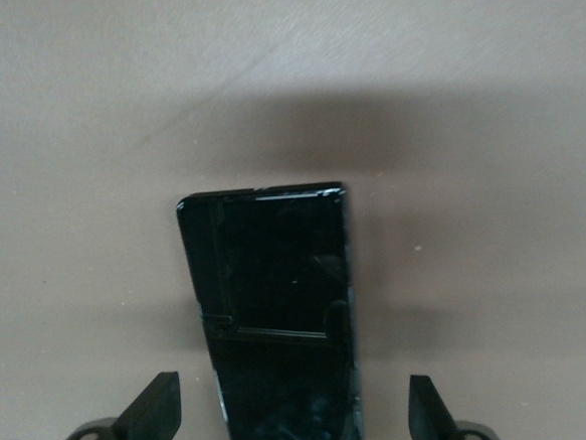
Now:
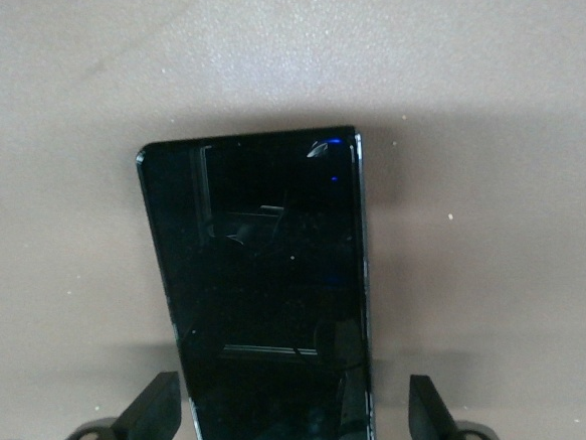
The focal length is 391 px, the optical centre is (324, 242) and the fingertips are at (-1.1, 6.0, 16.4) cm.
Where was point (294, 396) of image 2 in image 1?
[299, 381]
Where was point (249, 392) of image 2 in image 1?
[264, 377]
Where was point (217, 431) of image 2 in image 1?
[238, 409]
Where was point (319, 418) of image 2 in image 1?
[318, 400]
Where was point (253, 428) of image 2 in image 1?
[266, 408]
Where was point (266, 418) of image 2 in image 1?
[276, 400]
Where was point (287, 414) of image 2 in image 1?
[293, 396]
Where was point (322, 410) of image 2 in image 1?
[321, 394]
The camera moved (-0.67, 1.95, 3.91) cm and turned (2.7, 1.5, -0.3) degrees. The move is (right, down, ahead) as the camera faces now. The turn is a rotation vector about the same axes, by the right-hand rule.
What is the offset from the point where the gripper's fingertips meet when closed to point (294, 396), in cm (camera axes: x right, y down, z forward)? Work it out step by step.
Same point in image 1: (299, 381)
Lens distortion: small
Corrected for the turn = (299, 381) rotated by (-2.7, -1.5, 0.3) degrees = (287, 402)
Parallax in x = 287 - 294 = -7 px, too small to triangulate
Depth ≈ 14.7 cm
Right of the camera = (x - centre x) · depth / focal length = (294 - 324) · 14.7 / 391 = -1.1 cm
Down from the camera = (y - centre y) · depth / focal length = (396 - 242) · 14.7 / 391 = 5.8 cm
From the fingertips = (right, down, depth) - fingertips = (-1.1, 5.8, 14.7) - (-1.1, 6.0, 16.4) = (0.0, -0.2, -1.7) cm
Between the fingers? yes
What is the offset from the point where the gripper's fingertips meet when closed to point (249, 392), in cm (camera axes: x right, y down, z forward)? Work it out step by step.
Same point in image 1: (264, 377)
Lens distortion: small
Corrected for the turn = (264, 377) rotated by (-2.7, -1.5, 0.3) degrees = (252, 398)
Parallax in y = 398 - 392 = 6 px, too small to triangulate
Depth ≈ 14.7 cm
Right of the camera = (x - centre x) · depth / focal length = (249 - 324) · 14.7 / 391 = -2.8 cm
Down from the camera = (y - centre y) · depth / focal length = (392 - 242) · 14.7 / 391 = 5.6 cm
From the fingertips = (right, down, depth) - fingertips = (-2.8, 5.6, 14.7) - (-1.1, 6.0, 16.4) = (-1.7, -0.4, -1.7) cm
Between the fingers? yes
